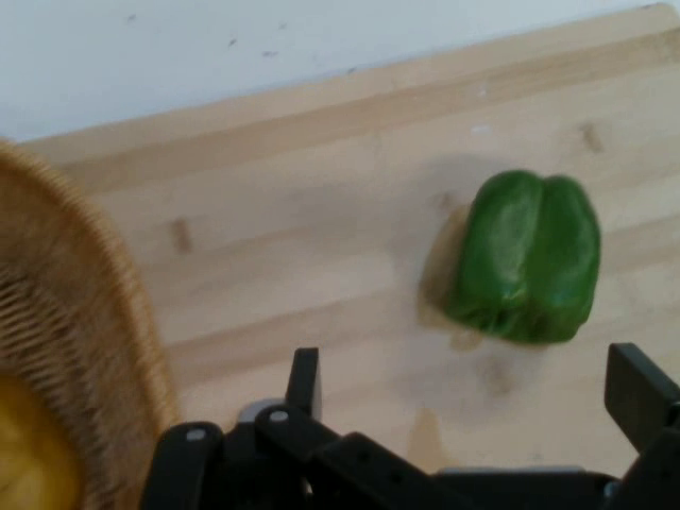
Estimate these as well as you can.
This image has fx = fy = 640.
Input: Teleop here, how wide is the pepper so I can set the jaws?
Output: I'd put it at 6.4 cm.
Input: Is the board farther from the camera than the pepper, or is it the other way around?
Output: The board is farther.
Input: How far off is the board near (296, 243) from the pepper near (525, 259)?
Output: That's roughly 12.9 cm.
